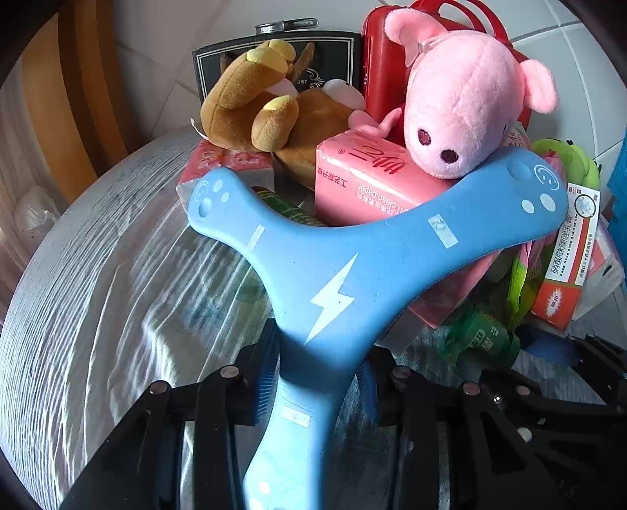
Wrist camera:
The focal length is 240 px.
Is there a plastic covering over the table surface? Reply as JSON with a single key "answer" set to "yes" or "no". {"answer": "yes"}
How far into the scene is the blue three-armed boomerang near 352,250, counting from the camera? 3.8 inches
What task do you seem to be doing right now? Holding up a blue three-armed object
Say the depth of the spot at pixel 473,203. 3.3 inches
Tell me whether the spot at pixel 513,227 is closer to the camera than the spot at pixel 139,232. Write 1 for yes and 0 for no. 1
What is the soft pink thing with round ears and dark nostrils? It is a plush toy pig.
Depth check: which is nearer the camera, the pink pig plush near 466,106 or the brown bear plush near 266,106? the pink pig plush
